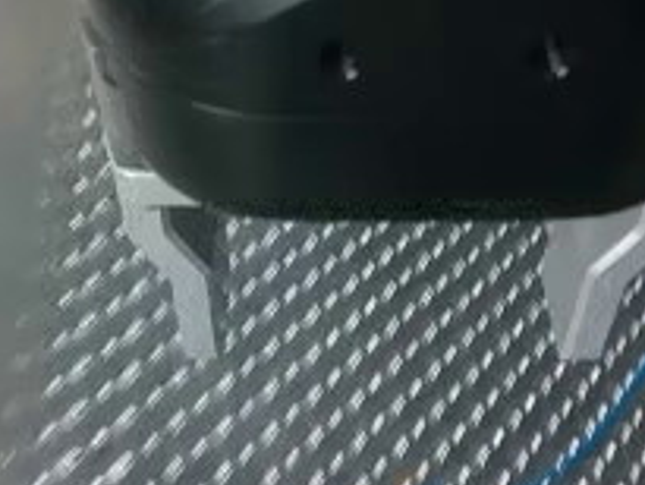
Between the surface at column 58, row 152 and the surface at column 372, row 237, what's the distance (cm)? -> 15.6 cm
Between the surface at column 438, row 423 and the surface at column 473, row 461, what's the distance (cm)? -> 2.3 cm
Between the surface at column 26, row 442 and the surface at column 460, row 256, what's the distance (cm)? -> 23.5 cm
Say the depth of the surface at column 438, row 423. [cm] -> 43.0 cm
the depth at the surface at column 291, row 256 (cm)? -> 45.6 cm
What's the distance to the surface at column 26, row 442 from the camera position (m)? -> 0.363 m
